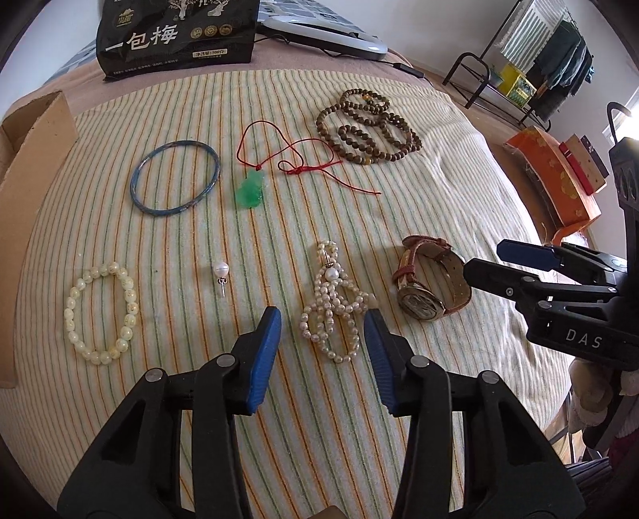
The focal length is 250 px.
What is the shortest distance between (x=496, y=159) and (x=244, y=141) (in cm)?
142.2

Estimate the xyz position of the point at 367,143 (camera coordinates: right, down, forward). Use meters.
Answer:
(0.044, -0.102, 0.213)

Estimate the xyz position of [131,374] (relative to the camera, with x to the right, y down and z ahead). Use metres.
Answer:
(-0.104, 0.067, 0.092)

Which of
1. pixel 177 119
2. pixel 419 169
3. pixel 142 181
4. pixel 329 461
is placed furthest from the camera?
pixel 419 169

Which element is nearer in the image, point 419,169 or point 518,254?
point 518,254

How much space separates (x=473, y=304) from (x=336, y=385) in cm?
12.7

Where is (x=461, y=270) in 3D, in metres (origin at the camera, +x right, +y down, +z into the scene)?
(0.105, 0.014, 0.162)

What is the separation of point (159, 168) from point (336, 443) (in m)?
0.215

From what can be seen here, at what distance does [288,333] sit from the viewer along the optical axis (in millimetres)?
128

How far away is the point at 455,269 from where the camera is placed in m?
0.166

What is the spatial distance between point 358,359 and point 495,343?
5.05 inches

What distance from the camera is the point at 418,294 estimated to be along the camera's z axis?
0.140 m

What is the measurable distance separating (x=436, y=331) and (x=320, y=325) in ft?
0.276

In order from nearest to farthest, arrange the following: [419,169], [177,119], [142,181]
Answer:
1. [142,181]
2. [177,119]
3. [419,169]

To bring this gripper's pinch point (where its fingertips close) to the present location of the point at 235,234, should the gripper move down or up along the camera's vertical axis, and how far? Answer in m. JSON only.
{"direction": "up", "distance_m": 0.045}

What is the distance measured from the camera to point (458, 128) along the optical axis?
0.951ft

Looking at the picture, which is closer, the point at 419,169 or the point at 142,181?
the point at 142,181

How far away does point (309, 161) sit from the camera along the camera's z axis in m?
0.182

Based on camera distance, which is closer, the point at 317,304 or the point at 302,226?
the point at 317,304

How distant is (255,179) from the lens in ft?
0.524

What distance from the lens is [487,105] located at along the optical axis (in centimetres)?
152.0

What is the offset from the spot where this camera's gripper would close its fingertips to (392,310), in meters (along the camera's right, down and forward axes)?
(0.046, 0.003, 0.020)

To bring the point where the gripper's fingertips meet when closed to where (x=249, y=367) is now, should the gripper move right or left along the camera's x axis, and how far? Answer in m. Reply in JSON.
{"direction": "left", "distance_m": 0.023}

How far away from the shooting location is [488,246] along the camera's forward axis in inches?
7.90

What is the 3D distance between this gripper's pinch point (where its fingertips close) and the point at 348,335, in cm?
2.2

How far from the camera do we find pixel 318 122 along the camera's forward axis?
0.198 metres

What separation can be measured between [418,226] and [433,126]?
17.9 centimetres
